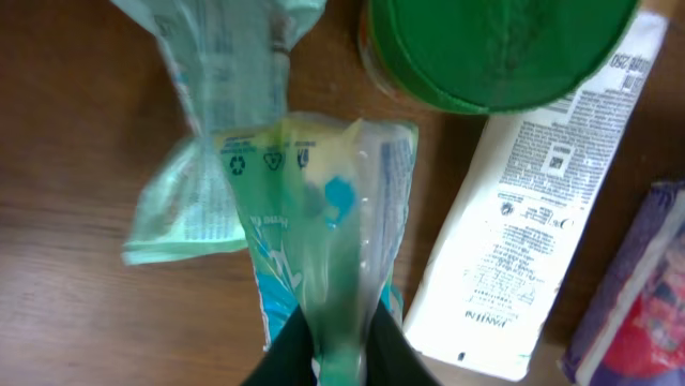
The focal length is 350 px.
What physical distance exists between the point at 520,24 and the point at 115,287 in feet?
0.75

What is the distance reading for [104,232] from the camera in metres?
0.19

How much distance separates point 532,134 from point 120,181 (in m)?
0.20

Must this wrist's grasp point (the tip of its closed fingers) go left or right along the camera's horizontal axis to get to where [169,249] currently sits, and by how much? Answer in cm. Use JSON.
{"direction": "left", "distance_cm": 7.3}

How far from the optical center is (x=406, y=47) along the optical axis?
0.09 metres

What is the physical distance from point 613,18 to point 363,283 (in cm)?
9.2

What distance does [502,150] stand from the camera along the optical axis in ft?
0.49

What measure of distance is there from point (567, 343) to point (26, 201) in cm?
32.1

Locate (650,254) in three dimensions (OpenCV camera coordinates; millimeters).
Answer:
(151, 30, 169)

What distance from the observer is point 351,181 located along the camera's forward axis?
0.242 ft

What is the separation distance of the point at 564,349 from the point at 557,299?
3.7 centimetres

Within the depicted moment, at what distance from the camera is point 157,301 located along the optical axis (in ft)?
0.65

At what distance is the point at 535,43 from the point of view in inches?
3.51

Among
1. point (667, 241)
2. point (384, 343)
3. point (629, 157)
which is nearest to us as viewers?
point (384, 343)

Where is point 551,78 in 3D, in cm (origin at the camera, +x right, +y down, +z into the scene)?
(5.5, -3.1, 9.2)

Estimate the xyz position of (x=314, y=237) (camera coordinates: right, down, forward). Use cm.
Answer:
(-0.7, 1.0, 7.6)

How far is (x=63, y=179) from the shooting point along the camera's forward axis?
178 millimetres

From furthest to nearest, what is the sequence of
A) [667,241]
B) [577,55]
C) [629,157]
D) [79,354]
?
[79,354], [629,157], [667,241], [577,55]

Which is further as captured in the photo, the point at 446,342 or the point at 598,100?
the point at 446,342

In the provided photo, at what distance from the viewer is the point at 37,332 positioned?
7.97 inches

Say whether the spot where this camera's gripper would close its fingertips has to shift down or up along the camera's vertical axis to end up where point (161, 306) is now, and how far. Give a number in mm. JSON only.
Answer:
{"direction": "down", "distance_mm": 31}

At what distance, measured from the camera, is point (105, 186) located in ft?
0.59

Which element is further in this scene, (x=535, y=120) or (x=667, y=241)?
(x=667, y=241)

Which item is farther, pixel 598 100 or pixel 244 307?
pixel 244 307

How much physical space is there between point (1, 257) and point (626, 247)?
34.3 cm

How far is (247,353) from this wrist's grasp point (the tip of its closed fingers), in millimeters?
144

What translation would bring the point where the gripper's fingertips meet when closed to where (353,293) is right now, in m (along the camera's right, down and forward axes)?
(0.003, -0.012, -0.019)
